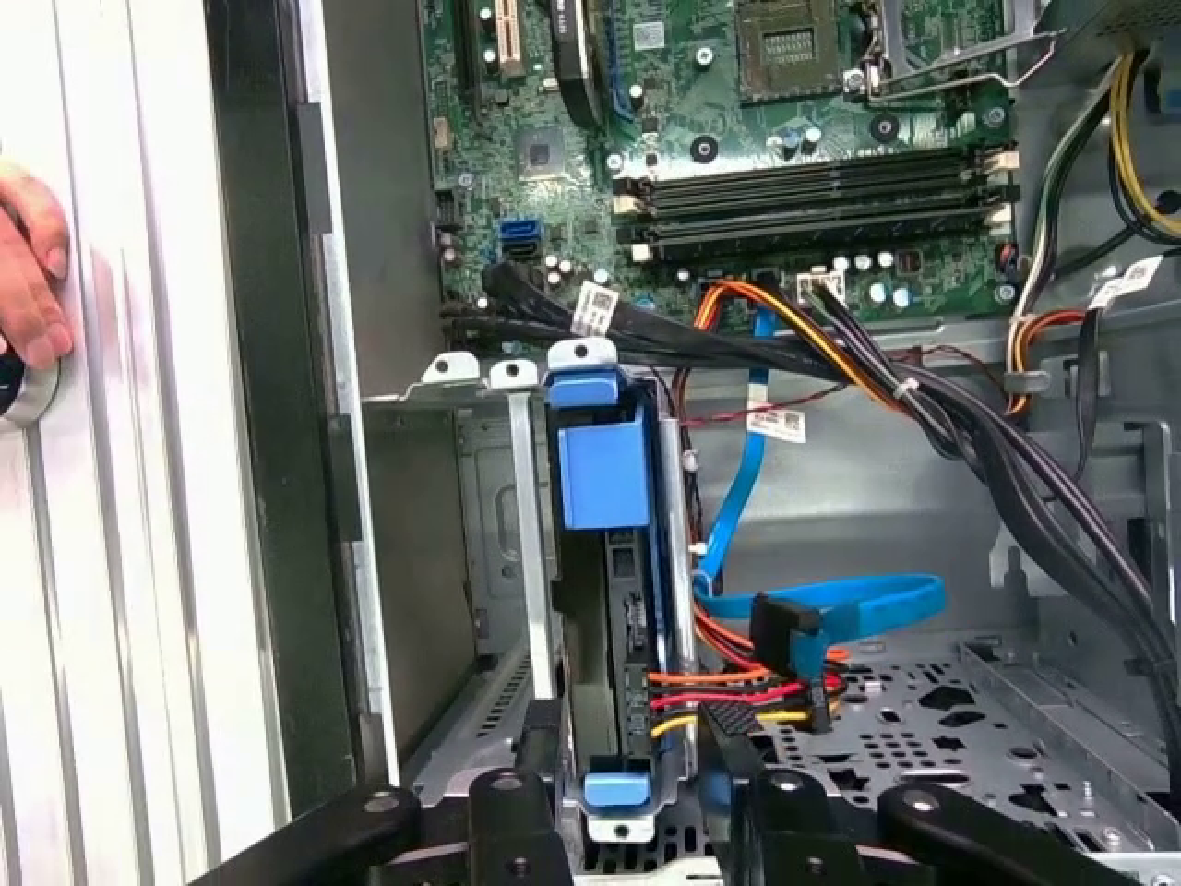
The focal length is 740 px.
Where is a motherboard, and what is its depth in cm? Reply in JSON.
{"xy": [650, 148], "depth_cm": 32.0}
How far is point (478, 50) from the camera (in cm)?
32.3
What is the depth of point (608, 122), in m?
0.32
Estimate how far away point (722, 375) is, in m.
0.33
